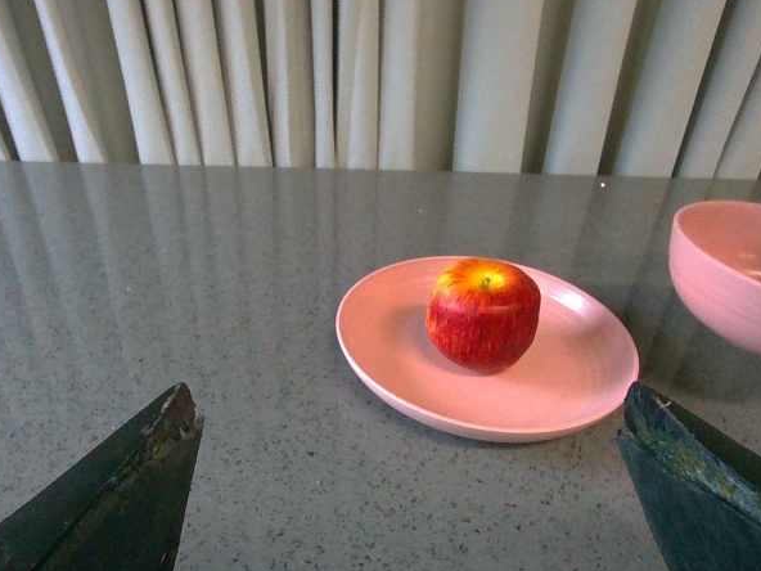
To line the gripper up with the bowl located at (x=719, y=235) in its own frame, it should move 256 mm right and 86 mm down.
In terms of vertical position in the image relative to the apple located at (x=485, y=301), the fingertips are further down.
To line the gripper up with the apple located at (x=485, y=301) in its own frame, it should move 69 mm right and 91 mm down.
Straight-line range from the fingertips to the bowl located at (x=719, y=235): 374 mm.
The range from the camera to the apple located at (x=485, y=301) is 302 mm.
